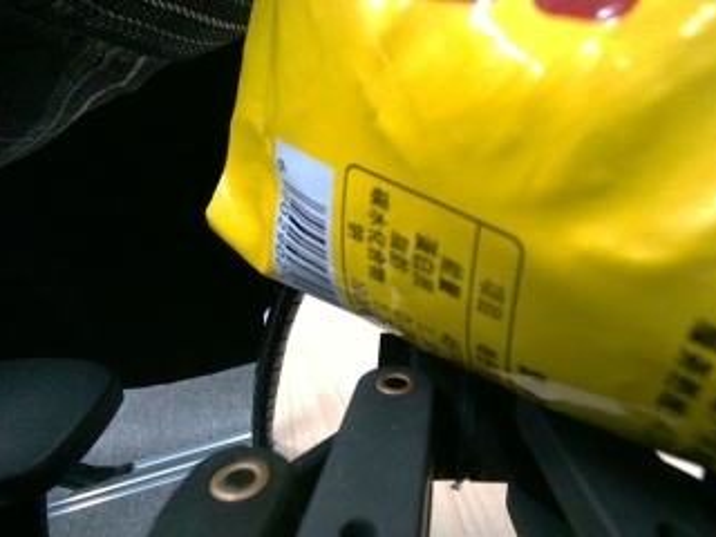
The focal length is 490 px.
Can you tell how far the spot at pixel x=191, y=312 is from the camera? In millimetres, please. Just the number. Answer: 1058
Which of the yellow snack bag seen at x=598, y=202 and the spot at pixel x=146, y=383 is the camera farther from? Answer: spot at pixel x=146, y=383
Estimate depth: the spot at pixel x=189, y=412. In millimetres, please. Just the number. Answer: 1340
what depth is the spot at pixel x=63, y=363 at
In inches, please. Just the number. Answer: 11.7
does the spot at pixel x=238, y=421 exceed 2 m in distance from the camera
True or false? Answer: False
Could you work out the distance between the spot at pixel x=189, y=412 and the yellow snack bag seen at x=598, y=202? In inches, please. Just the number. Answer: 56.3
